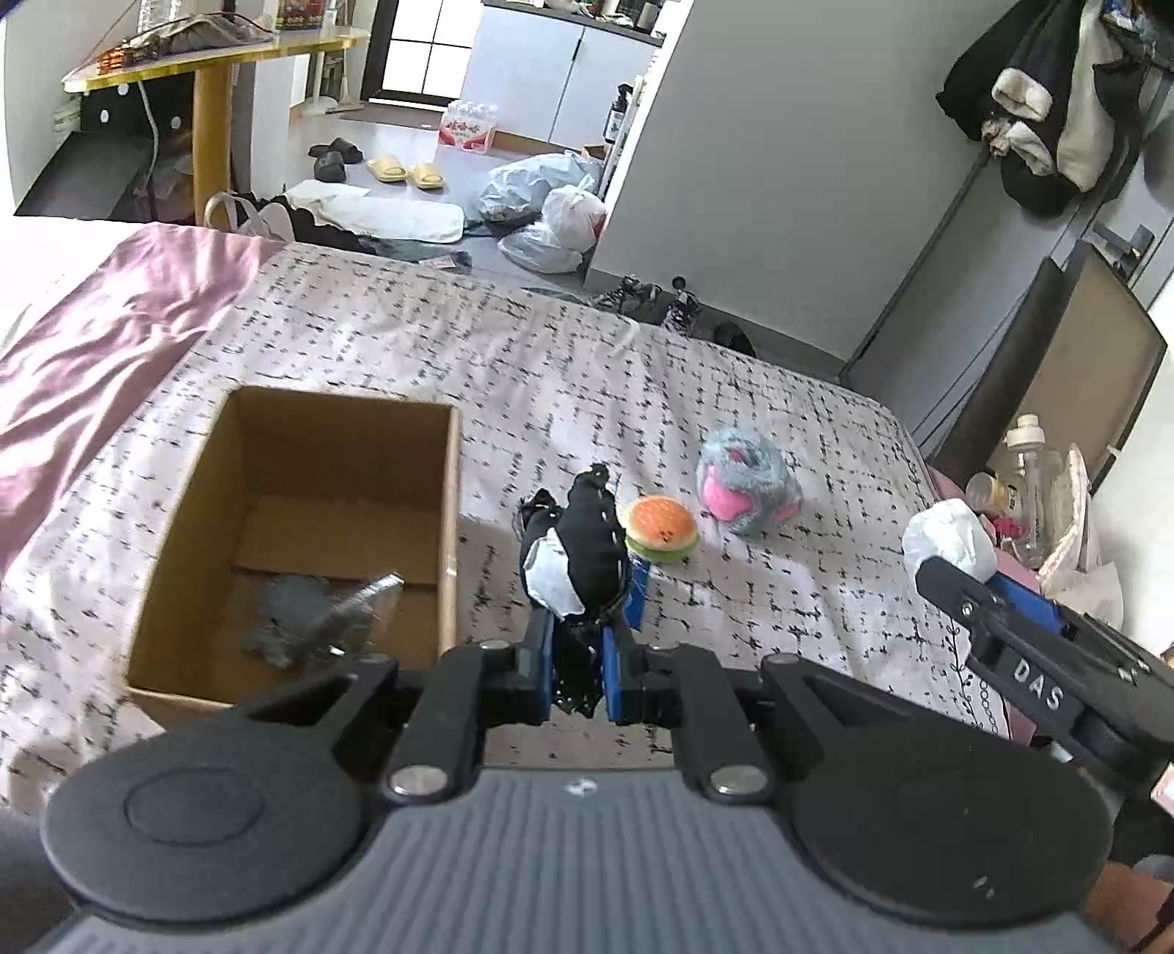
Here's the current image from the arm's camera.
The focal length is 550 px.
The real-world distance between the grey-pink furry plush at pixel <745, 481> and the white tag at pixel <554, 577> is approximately 32.6 cm.
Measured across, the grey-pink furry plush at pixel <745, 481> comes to 8.3 cm.
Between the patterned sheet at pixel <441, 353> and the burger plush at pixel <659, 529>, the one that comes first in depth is the burger plush.
